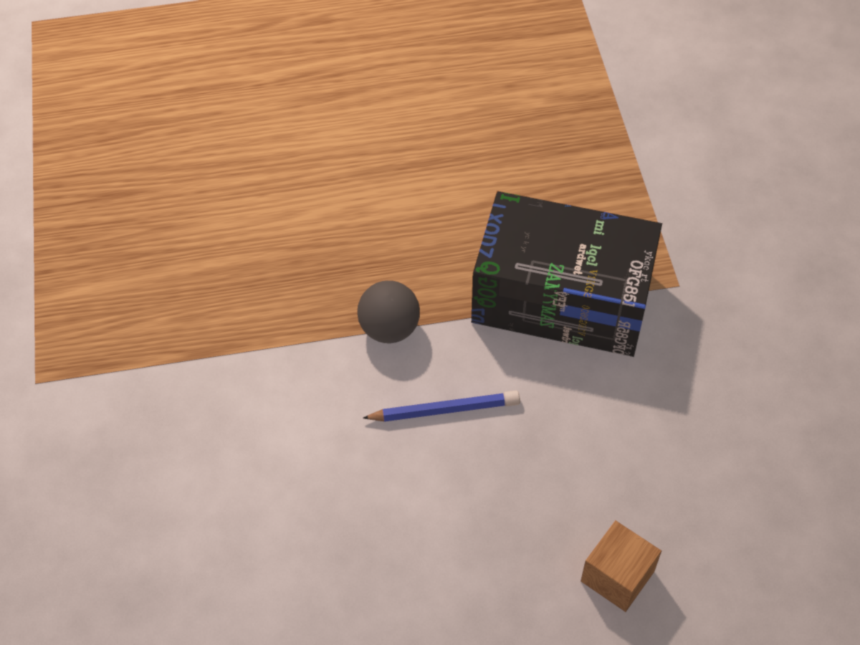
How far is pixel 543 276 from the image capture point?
0.85m

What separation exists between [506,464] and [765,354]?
197 mm

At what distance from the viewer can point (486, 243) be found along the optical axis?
2.844ft

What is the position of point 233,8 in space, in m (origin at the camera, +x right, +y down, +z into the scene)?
(-0.163, -0.259, 1.077)

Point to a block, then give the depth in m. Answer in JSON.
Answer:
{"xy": [620, 565], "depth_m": 0.771}

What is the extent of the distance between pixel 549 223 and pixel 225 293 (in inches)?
9.21

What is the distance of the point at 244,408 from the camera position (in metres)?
0.87

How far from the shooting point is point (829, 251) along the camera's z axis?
937 millimetres

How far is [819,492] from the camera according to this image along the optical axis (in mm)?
832

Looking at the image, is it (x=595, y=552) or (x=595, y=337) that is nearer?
(x=595, y=552)

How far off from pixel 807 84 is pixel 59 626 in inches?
26.88

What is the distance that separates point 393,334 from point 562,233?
132 mm

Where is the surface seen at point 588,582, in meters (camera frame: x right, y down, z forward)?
(0.097, 0.158, 0.793)

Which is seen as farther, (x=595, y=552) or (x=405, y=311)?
(x=405, y=311)

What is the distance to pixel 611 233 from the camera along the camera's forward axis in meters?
0.87

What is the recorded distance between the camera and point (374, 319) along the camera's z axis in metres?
0.87

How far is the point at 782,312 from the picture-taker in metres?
0.91

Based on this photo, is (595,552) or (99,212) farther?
(99,212)

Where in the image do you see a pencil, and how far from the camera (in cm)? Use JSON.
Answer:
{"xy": [446, 406], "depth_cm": 85.9}
